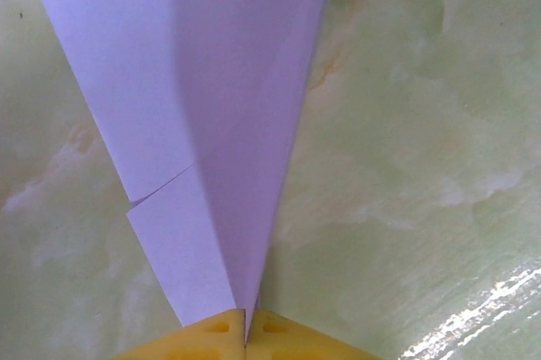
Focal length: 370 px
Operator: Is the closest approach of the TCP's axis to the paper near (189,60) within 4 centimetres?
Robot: Nope
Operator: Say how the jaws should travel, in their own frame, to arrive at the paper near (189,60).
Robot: Left 1.9 centimetres / up 5.2 centimetres / forward 5.2 centimetres
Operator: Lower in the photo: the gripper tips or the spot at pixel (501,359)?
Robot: The spot at pixel (501,359)
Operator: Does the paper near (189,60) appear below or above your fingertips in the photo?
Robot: Above
